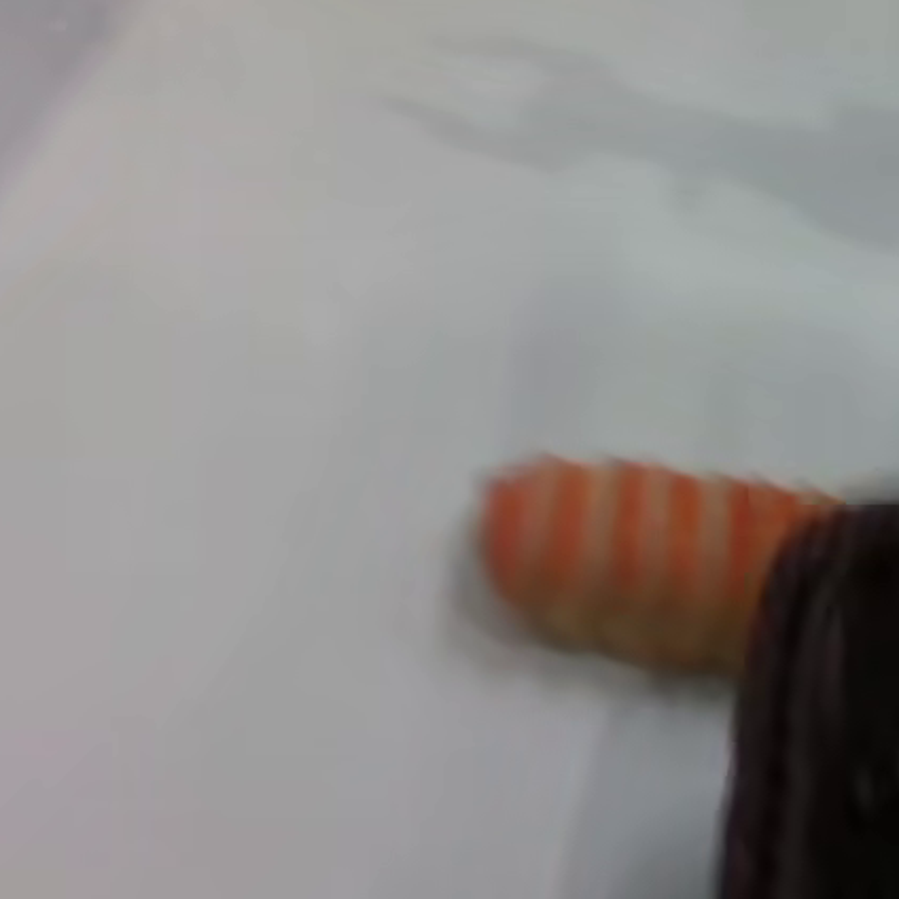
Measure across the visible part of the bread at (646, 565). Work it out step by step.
Real span ≈ 7.3 cm
Edge pixels: (631, 659), (663, 469)
Span in pixels = sqrt((663 - 631)^2 + (659 - 469)^2) = 193 px
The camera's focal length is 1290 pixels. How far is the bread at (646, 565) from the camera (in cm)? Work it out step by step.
Depth = focal length * real span / span in pixels = 1290 * 7.3 / 193 = 48.8 cm
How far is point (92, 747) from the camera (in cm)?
45.2
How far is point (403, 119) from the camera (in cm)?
70.9
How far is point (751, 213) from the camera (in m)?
0.669
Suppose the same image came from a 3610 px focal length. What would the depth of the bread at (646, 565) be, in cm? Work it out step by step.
Depth = focal length * real span / span in pixels = 3610 * 7.3 / 193 = 136.5 cm
